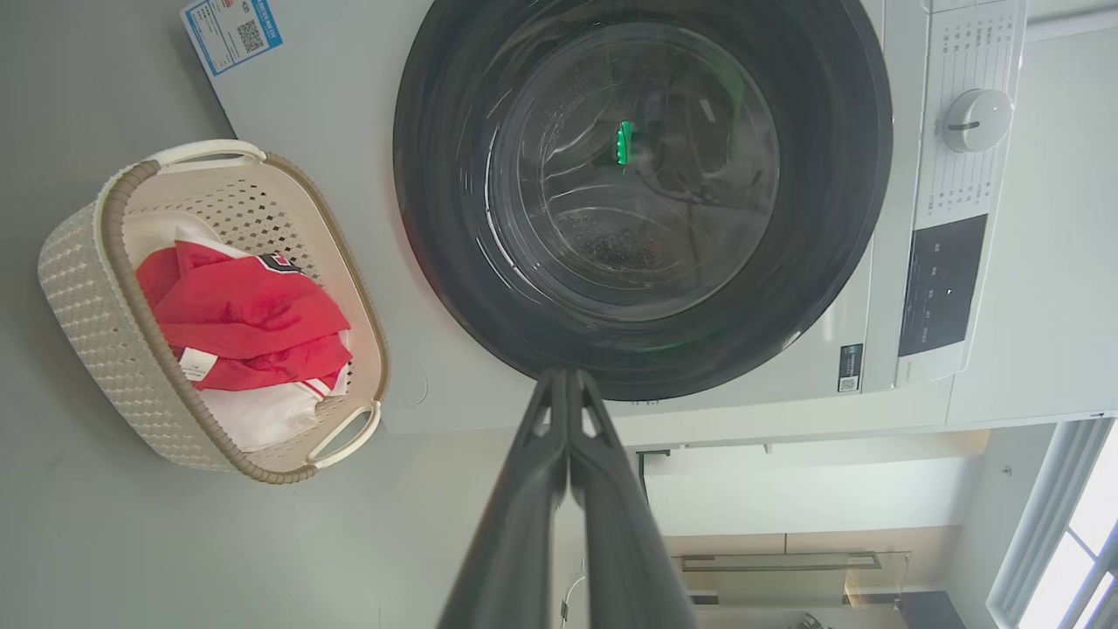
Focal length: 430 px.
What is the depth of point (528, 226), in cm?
48.0
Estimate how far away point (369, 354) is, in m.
0.489
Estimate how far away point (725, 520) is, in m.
3.166
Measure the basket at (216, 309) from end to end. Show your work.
True size ≈ 26.8 cm
Opposite edges: (141, 162), (303, 479)
Size in pixels = sqrt((303 - 141)^2 + (479 - 162)^2) = 356 px
